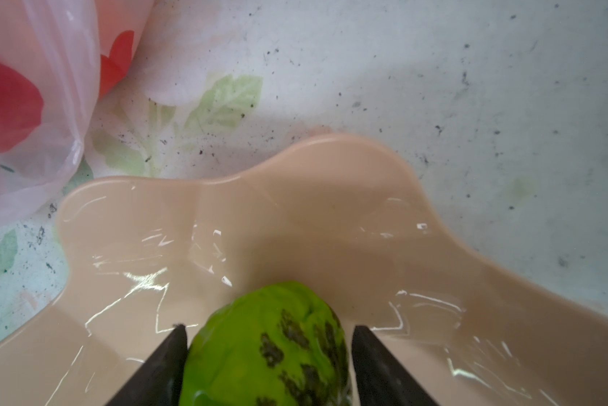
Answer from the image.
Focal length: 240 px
the pink plastic bag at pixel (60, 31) offset from the jaw tips along pointing direction - 0.048 m.
lateral correction for the pink plastic bag - Left.
the lime-green fruit separation from fingertips - 0.026 m.
wrist cam up-down from the gripper's centerline to the pink plastic bag - Up by 0.100 m.
